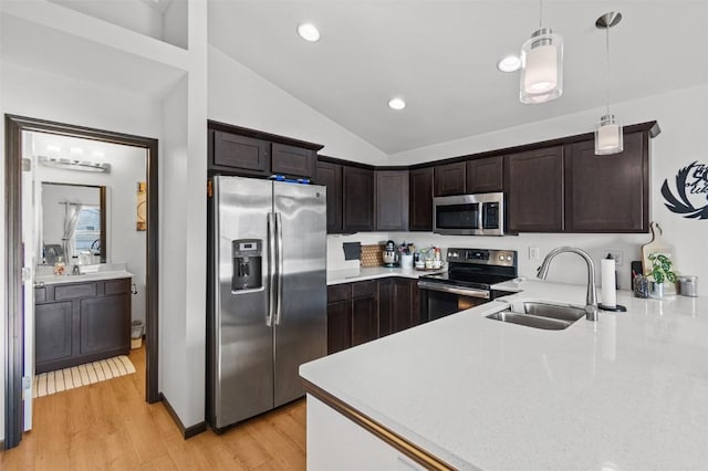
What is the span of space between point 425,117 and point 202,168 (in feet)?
7.24

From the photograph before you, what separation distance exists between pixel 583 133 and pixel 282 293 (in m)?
2.80

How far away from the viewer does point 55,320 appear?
3150 millimetres

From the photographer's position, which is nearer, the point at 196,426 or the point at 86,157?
the point at 196,426

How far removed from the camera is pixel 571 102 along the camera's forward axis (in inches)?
107

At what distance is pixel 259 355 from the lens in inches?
95.2

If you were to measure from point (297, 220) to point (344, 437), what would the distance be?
6.07 feet

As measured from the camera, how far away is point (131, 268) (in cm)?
395

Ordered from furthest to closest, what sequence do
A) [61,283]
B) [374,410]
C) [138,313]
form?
1. [138,313]
2. [61,283]
3. [374,410]

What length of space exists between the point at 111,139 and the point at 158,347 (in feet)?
5.46

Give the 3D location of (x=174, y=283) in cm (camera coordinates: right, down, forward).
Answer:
(-132, 35, 244)

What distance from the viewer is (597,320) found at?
165 cm

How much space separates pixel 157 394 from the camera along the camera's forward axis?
8.84ft

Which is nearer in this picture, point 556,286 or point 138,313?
point 556,286

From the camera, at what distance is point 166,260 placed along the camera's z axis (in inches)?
102

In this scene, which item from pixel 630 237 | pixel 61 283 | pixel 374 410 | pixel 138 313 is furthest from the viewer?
pixel 138 313

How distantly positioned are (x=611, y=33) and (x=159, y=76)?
9.63 ft

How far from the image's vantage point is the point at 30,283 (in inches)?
88.3

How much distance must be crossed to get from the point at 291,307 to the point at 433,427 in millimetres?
1954

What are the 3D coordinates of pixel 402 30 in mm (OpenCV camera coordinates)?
(343, -1463, 2365)

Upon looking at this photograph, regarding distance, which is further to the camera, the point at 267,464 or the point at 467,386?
the point at 267,464

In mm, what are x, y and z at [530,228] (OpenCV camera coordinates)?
(1521, -62, 2859)

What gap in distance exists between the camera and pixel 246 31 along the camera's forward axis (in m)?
2.72
